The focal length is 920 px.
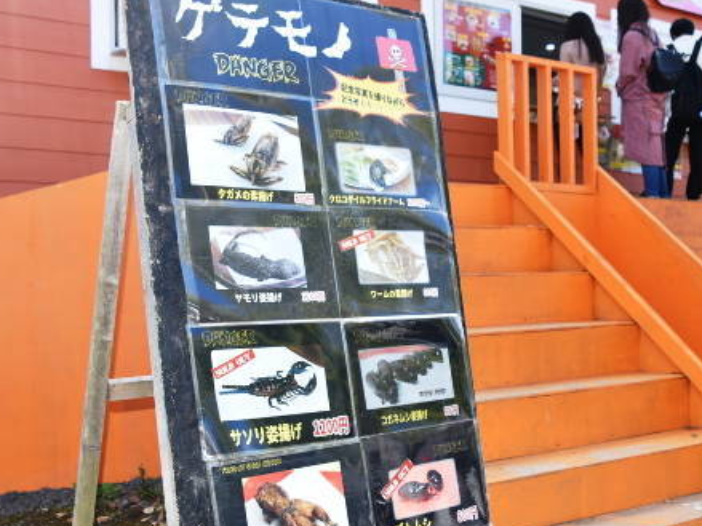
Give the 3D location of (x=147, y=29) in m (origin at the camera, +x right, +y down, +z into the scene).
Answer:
(-0.61, -0.70, 2.85)

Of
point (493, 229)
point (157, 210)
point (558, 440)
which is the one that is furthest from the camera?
point (493, 229)

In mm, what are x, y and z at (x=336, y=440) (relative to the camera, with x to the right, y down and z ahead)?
(-43, 545, 2835)

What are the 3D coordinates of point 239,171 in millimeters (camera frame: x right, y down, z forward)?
(-342, -280, 2893)

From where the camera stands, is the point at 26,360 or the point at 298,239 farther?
the point at 26,360

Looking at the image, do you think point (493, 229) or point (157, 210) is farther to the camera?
point (493, 229)

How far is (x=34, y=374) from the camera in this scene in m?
5.48

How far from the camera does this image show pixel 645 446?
4.93 metres

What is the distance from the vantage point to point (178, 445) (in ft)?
8.44

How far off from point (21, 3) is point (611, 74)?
5.63 m

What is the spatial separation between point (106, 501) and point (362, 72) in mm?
3387

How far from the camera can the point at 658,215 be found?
718 centimetres

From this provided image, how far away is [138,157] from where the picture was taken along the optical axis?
2768 mm

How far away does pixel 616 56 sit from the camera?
9327mm

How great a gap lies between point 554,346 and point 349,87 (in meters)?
2.79

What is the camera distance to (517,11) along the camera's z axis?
28.4ft

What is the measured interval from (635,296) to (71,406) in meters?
3.52

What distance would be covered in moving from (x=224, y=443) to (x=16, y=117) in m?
4.31

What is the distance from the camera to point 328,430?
283 centimetres

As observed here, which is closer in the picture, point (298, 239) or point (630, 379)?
point (298, 239)

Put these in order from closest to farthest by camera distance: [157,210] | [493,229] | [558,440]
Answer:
[157,210]
[558,440]
[493,229]

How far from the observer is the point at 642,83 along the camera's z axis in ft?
25.8

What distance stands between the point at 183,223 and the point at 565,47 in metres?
6.29
